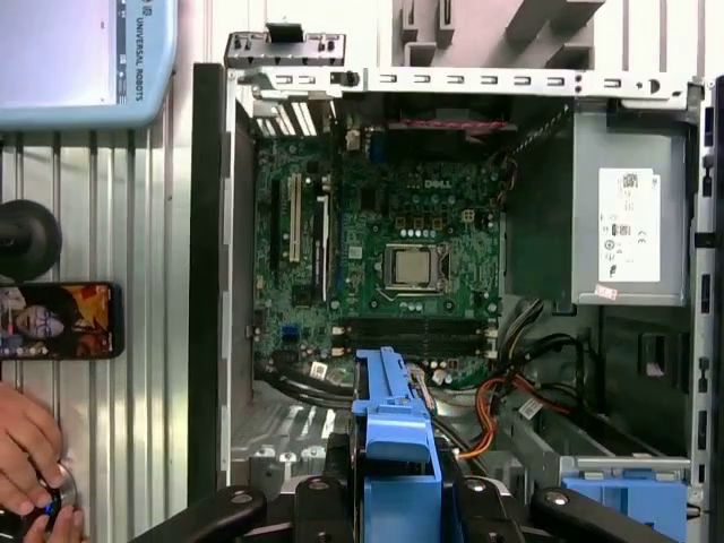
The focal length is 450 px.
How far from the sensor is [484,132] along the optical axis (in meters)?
0.316

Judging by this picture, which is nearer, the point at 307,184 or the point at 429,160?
the point at 429,160

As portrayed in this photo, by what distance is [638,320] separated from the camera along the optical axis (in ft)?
1.268

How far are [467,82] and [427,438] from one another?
247mm

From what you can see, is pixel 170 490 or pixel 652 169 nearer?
pixel 652 169

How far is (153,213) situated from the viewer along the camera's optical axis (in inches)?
18.25

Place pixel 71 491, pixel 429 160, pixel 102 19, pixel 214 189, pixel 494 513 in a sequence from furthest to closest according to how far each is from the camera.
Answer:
pixel 71 491, pixel 102 19, pixel 429 160, pixel 214 189, pixel 494 513

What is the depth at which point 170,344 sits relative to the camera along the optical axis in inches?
18.29

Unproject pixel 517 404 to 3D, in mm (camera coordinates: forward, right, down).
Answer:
(428, 149, 122)

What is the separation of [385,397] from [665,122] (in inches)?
11.38

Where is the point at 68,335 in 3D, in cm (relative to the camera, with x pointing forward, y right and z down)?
(45.2, -30.0, 5.9)

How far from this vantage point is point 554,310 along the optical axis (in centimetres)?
45.5

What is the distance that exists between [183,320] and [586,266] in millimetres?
379

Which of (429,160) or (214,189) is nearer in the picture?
(214,189)

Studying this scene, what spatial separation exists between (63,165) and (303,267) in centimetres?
27.7

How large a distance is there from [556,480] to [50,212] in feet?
1.731

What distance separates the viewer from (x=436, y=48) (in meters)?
0.453

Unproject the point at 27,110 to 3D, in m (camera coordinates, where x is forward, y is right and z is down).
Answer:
(0.432, -0.327, -0.163)

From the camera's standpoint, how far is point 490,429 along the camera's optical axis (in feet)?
1.279

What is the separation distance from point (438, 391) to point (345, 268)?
0.152 m

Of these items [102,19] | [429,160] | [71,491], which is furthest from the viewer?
[71,491]

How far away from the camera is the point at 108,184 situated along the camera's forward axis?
0.463 meters

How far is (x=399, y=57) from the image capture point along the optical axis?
45.3cm
